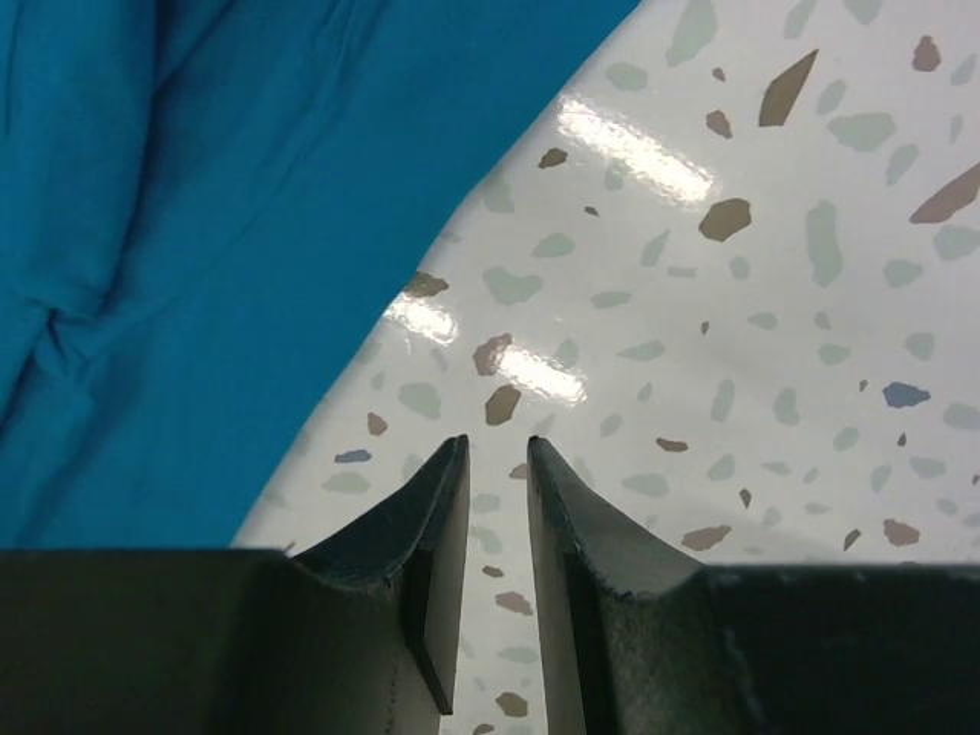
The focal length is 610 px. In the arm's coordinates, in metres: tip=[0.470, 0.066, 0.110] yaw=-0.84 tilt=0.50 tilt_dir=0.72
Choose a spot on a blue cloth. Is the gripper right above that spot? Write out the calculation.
Blue cloth: at (233, 175)
Going straight down, the gripper lands at: (498, 332)
Gap right in the image ≈ -0.092 m
Gap up in the image ≈ 0.061 m
Image right, in the arm's axes = (cos(yaw), sin(yaw)) = (cos(-0.84), sin(-0.84)) = (0.667, -0.745)
Image up, in the arm's axes = (-sin(yaw), cos(yaw)) = (0.745, 0.667)
Move = gap right * image right + gap up * image up = -0.092 * (0.667, -0.745) + 0.061 * (0.745, 0.667) = (-0.016, 0.109) m
Goal = tip + move = (0.470, 0.066) + (-0.016, 0.109) = (0.454, 0.175) m
Length of the move = sqrt((-0.016)^2 + 0.109^2) = 0.110 m
Lined up (within 0.02 m)? 0.110 >= 0.02, so no
